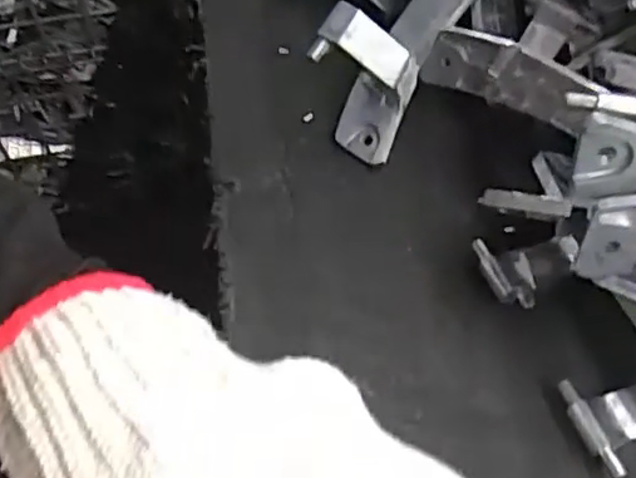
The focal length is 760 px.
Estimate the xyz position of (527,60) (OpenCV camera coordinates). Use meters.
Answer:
(0.094, -0.080, 0.345)

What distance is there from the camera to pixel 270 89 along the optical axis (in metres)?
0.40

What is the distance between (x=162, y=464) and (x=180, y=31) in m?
0.70

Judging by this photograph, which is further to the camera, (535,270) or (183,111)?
(183,111)

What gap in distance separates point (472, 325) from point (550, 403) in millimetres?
45

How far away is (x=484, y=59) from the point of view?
35.5 centimetres

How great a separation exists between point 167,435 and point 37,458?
1.12 inches

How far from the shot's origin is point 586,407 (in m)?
0.29

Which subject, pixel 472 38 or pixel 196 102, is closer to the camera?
pixel 472 38

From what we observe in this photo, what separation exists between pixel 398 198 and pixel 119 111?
0.58m

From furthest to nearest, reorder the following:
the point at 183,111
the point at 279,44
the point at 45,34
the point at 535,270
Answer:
the point at 183,111 → the point at 45,34 → the point at 279,44 → the point at 535,270

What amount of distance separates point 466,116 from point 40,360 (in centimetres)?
26.2

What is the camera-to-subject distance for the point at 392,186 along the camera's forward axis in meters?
0.37

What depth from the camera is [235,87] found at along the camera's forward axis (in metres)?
0.41

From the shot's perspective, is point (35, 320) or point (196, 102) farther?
point (196, 102)

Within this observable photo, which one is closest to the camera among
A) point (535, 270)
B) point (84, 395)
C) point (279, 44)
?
point (84, 395)

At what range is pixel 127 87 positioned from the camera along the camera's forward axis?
84.0 cm

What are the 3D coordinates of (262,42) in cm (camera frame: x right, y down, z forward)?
(-3.2, -11.2, 42.9)

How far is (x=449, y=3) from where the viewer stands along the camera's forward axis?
0.37 m

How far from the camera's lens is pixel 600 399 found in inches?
11.77

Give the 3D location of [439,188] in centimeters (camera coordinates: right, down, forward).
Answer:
(5.7, -2.4, 36.2)

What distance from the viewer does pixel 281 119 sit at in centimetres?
39.6

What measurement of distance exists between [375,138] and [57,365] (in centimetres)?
24.7
